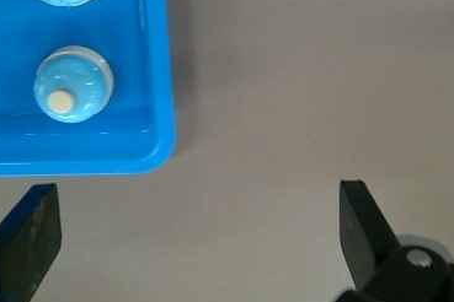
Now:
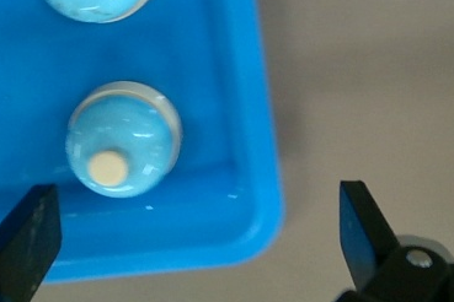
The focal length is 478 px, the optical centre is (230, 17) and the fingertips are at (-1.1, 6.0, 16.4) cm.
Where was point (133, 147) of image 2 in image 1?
[79, 90]
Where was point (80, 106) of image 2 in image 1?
[45, 60]
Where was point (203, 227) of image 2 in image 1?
[122, 148]
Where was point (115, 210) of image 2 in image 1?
[62, 131]
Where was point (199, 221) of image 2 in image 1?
[120, 144]
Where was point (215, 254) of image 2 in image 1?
[127, 165]
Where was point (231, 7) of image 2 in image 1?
[148, 6]
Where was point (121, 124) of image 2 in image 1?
[72, 75]
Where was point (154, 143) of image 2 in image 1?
[93, 89]
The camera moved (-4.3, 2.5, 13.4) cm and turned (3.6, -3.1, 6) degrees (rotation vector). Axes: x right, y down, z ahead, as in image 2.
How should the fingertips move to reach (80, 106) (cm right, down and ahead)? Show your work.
Same point in image 1: (45, 60)
Lens distortion: small
Corrected for the turn = (45, 60) rotated by (-3.6, 3.1, -6) degrees = (80, 107)
Parallax in y = 107 - 106 = 1 px, too small to triangulate
Depth ~ 26.9 cm
Right of the camera = (x - centre x) * depth / focal length = (80 - 230) * 26.9 / 478 = -8.4 cm
Down from the camera = (y - centre y) * depth / focal length = (106 - 17) * 26.9 / 478 = 5.0 cm
From the fingertips = (right, down, depth) - fingertips = (-8.4, 5.0, 26.9) - (-1.1, 6.0, 16.4) = (-7.3, -1.0, 10.5) cm
Would closing now pinch that exact spot? no
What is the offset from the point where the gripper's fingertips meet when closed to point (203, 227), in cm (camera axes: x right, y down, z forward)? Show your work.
Same point in image 1: (122, 148)
Lens distortion: small
Corrected for the turn = (122, 148) rotated by (-3.6, 3.1, -6) degrees = (163, 189)
Parallax in x = 163 - 203 = -40 px
Pixels from centre = 163 - 230 = -67 px
Depth = (focal length * move right - pixels from centre * move ahead) / parallax = (478 * (-4.3) - (-67) * 13.4) / (-40) = (-2055.4 - (-897.8)) / (-40) = -1157.6 / (-40) = 28.9 cm
Right of the camera ~ -1.6 cm
Down from the camera ~ 12.9 cm
From the fingertips = (right, down, depth) - fingertips = (-1.6, 12.9, 28.9) - (-1.1, 6.0, 16.4) = (-0.5, 6.9, 12.5) cm
Would closing now pinch that exact spot? no
